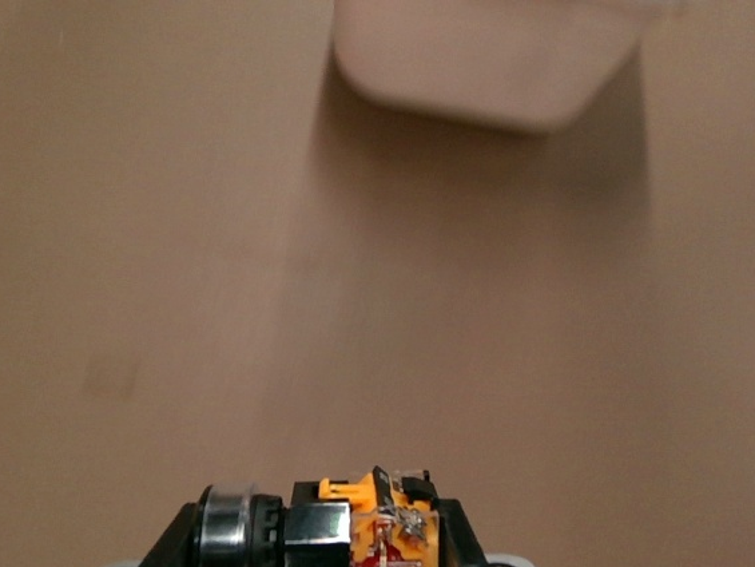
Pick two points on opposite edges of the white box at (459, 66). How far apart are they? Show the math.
Actual span ≈ 18.2 cm
Edge pixels: (338, 66), (620, 66)
Span in the image = 620 - 338 = 282 px
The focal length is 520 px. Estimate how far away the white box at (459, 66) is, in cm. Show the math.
Depth = focal length · actual span / span in the image = 520 · 18.2 / 282 = 33.6 cm
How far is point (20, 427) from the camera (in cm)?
28.5
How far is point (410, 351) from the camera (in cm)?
32.5
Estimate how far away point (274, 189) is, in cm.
35.4
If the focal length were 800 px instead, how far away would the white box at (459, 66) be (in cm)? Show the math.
Depth = focal length · actual span / span in the image = 800 · 18.2 / 282 = 51.6 cm
